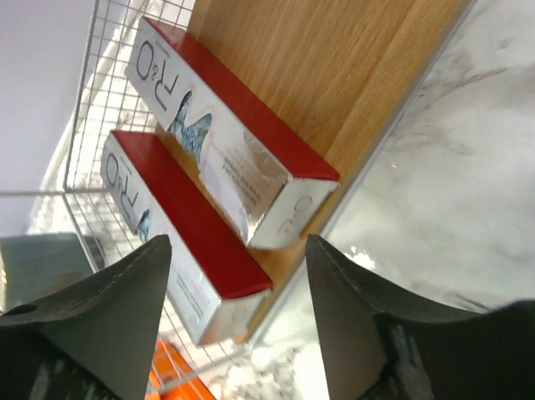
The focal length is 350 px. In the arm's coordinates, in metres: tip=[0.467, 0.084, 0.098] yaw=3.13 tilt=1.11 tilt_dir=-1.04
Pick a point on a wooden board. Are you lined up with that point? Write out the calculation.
Wooden board: pixel (335, 53)
Where the gripper would land if it went straight down: (340, 230)
Gap right in the image ≈ 0.010 m
Gap up in the image ≈ 0.096 m
Image right, in the arm's axes = (cos(yaw), sin(yaw)) = (cos(3.13), sin(3.13)) = (-1.000, 0.012)
Image up, in the arm's axes = (-sin(yaw), cos(yaw)) = (-0.012, -1.000)
Move = gap right × image right + gap up × image up = 0.010 × (-1.000, 0.012) + 0.096 × (-0.012, -1.000) = (-0.011, -0.096) m
Goal = tip + move = (0.467, 0.084) + (-0.011, -0.096) = (0.456, -0.012) m
Distance to move = √((-0.011)² + (-0.096)²) = 0.097 m
Lined up (within 0.02 m)? 0.097 ≥ 0.02, so no
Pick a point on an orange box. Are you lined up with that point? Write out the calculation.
Orange box: pixel (191, 395)
Where the gripper would land if it went straight down: (340, 230)
Gap right in the image ≈ -0.141 m
Gap up in the image ≈ -0.151 m
Image right, in the arm's axes = (cos(yaw), sin(yaw)) = (cos(3.13), sin(3.13)) = (-1.000, 0.012)
Image up, in the arm's axes = (-sin(yaw), cos(yaw)) = (-0.012, -1.000)
Move = gap right × image right + gap up × image up = -0.141 × (-1.000, 0.012) + (-0.151) × (-0.012, -1.000) = (0.143, 0.149) m
Goal = tip + move = (0.467, 0.084) + (0.143, 0.149) = (0.610, 0.233) m
Distance to move = √(0.143² + 0.149²) = 0.207 m
Lined up (within 0.02 m)? 0.207 ≥ 0.02, so no
